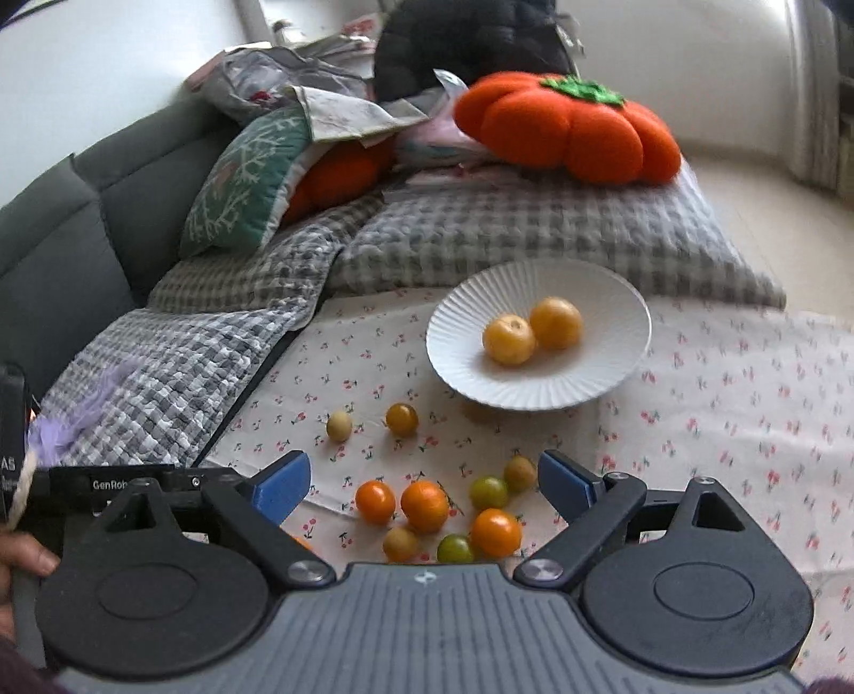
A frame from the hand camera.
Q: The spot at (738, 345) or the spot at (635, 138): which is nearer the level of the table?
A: the spot at (738, 345)
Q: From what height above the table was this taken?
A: 27.9cm
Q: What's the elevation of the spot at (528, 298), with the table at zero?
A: 2.1cm
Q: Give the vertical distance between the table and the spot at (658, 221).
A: 6.3cm
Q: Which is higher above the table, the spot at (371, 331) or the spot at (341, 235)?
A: the spot at (341, 235)
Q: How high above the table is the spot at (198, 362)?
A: 5.6cm
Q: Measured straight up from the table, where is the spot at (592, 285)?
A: 3.6cm
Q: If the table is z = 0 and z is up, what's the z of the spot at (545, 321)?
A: 4.2cm
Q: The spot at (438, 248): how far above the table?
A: 4.9cm
